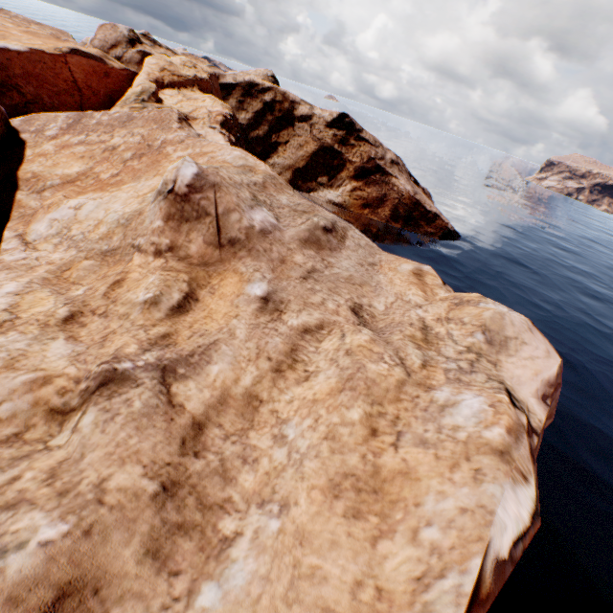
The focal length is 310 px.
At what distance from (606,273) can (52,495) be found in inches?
2707

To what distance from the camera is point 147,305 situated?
9.23 metres

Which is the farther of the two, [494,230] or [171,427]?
[494,230]

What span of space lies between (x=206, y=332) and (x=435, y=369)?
652cm

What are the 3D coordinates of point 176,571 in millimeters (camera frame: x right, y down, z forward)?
(-2172, 4432, 5129)

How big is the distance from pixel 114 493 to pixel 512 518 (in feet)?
23.4

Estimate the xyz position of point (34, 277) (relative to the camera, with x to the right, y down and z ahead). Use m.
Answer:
(-9.20, -0.99, 10.35)

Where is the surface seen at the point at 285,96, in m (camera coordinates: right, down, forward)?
(-2.56, -26.17, 38.16)

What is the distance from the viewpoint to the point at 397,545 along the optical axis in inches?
214

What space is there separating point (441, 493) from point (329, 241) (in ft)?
29.2

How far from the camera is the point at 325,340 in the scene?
9180 millimetres

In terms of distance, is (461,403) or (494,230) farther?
(494,230)

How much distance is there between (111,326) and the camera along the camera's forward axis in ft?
29.0

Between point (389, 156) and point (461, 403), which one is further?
point (389, 156)

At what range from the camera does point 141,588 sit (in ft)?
15.7

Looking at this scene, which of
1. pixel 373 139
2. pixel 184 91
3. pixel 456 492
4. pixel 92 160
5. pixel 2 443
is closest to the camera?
pixel 456 492

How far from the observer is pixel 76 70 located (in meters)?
24.2

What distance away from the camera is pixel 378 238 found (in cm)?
3425

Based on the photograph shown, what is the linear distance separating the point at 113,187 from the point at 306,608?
16.5 m

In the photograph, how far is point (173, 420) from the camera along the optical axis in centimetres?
693

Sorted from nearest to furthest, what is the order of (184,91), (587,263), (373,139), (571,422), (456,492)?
(456,492) → (571,422) → (184,91) → (373,139) → (587,263)

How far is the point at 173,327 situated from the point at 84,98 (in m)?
28.5

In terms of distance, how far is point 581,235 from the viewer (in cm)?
6969
